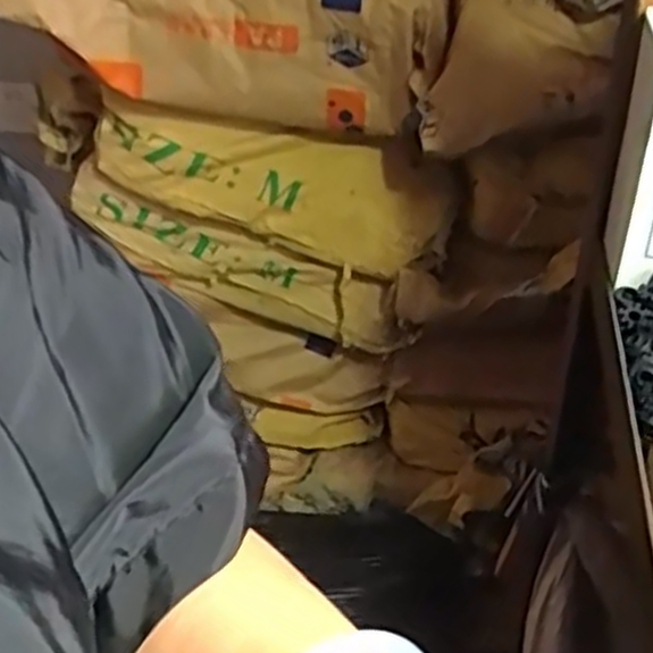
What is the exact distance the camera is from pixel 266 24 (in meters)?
1.001

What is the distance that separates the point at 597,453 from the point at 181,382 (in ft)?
1.574

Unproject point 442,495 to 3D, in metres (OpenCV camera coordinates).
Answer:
(0.183, 0.266, 1.332)

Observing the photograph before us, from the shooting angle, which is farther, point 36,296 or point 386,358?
point 386,358

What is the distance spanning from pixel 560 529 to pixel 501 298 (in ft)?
1.345

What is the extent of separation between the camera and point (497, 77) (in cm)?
96.9

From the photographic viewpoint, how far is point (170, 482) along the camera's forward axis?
285mm

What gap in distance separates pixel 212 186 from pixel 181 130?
0.076 metres

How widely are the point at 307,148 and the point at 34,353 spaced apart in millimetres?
864

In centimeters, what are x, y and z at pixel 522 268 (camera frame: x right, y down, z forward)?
(25.9, -7.5, 113.0)

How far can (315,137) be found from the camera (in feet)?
3.592

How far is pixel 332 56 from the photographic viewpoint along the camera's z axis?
1.017 meters

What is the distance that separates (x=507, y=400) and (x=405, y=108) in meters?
0.478

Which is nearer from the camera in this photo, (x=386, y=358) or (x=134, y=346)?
(x=134, y=346)

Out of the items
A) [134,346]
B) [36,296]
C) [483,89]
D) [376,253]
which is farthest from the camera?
[376,253]

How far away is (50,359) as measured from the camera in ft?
0.900

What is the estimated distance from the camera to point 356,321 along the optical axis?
121.3cm

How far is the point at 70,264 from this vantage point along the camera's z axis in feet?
0.977

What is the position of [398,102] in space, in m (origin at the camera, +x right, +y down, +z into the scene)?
(0.084, -0.247, 1.009)

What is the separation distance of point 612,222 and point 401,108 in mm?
496

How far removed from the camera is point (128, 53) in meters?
1.049

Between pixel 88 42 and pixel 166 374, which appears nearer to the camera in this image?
pixel 166 374

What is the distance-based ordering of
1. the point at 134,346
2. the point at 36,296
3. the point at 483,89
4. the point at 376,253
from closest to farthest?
the point at 36,296
the point at 134,346
the point at 483,89
the point at 376,253
